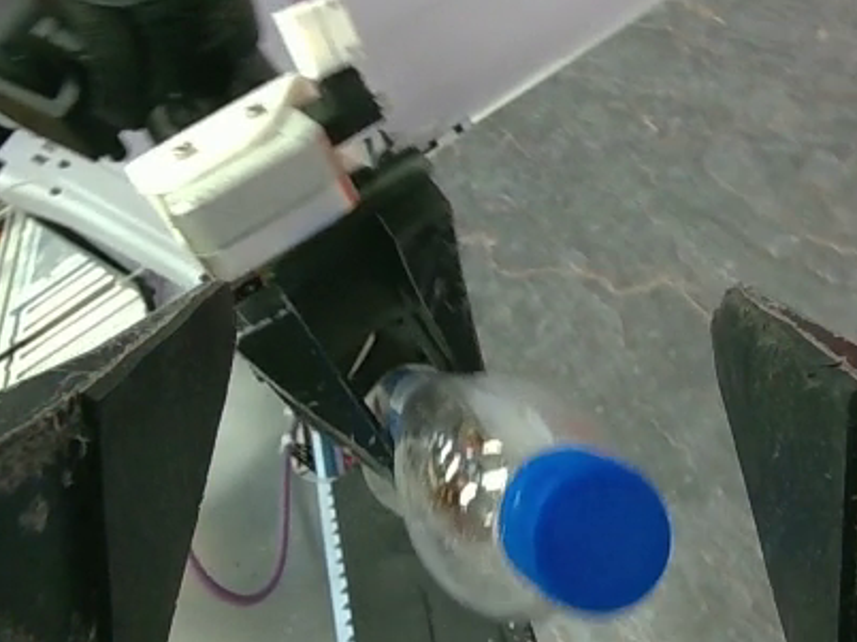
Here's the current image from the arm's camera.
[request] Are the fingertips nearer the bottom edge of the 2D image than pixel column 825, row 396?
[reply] no
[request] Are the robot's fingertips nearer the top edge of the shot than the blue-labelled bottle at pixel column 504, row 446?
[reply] yes
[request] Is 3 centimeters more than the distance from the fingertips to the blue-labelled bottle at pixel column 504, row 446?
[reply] no
